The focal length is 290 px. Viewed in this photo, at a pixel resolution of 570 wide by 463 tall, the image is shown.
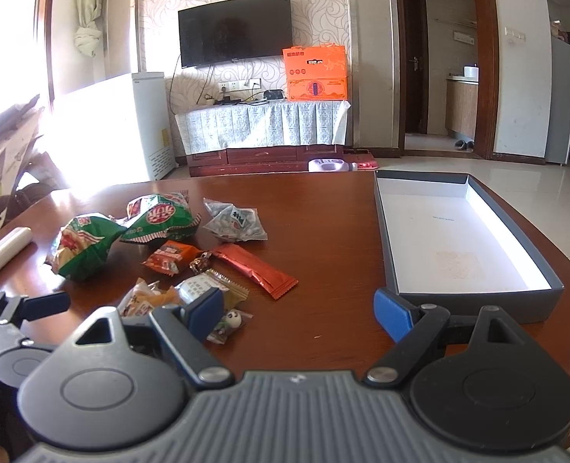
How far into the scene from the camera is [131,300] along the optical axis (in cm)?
21.4

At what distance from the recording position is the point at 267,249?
34.5 cm

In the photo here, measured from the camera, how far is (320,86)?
5.623ft

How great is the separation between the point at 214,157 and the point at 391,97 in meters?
1.486

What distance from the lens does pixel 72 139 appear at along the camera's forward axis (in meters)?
1.776

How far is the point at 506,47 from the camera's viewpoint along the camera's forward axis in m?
1.631

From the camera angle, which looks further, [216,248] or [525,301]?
[216,248]

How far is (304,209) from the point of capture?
43.3cm

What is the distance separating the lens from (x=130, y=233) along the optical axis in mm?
321

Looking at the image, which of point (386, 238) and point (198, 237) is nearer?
point (386, 238)

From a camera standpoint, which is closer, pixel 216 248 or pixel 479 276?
pixel 479 276

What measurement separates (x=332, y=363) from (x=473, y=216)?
1.060 ft

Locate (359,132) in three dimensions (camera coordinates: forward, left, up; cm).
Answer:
(222.2, -60.6, 81.5)

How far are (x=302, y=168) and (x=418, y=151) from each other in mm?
1207

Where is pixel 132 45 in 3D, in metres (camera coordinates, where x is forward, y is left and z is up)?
(1.934, 1.416, 1.671)

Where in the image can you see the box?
(484, 298)

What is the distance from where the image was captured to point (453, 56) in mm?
2732

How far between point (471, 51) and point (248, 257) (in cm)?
415.8
